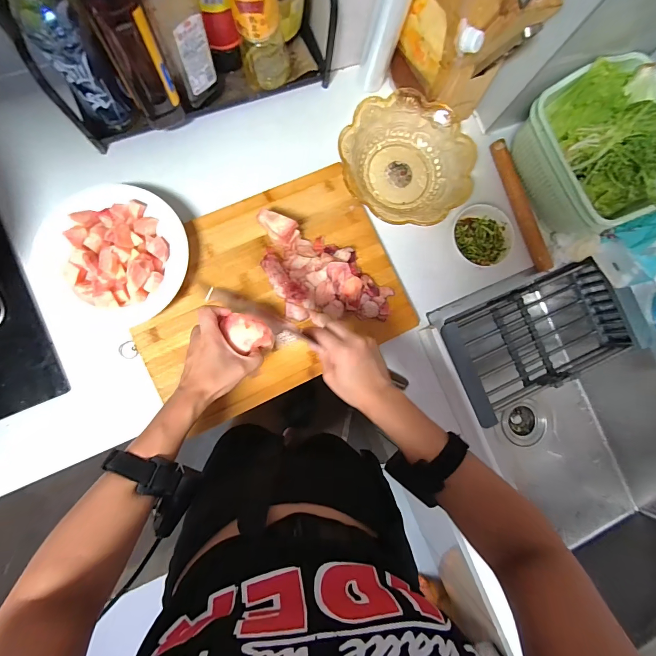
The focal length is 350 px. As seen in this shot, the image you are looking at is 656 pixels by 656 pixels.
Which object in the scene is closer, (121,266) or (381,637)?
(381,637)

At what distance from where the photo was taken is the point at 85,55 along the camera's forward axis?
0.427 m

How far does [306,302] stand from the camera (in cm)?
55.7

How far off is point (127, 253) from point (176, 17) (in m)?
0.299

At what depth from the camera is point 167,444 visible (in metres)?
0.368

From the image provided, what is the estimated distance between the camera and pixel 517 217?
0.625m

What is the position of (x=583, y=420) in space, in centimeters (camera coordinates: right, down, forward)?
(60.6, 21.8, 82.6)

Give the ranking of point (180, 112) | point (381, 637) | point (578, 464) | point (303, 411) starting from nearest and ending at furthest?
point (381, 637) → point (180, 112) → point (578, 464) → point (303, 411)

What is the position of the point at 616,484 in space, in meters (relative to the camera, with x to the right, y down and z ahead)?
(0.675, 0.364, 0.813)

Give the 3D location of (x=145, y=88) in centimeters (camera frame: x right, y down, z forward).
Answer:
(-24.9, -32.6, 47.4)

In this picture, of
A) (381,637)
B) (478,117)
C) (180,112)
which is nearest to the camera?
(381,637)

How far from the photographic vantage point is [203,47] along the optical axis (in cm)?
47.6

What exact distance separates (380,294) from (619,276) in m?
0.441

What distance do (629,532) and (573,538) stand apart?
0.139 m

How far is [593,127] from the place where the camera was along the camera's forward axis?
52.4cm

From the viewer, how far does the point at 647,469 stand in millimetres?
754

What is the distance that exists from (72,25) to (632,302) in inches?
38.20

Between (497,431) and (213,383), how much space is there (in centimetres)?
66.3

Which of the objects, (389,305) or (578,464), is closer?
(389,305)

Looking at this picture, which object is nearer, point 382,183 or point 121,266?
point 121,266

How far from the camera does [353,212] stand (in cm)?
57.9

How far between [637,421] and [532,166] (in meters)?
0.594

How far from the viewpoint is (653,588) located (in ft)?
2.543
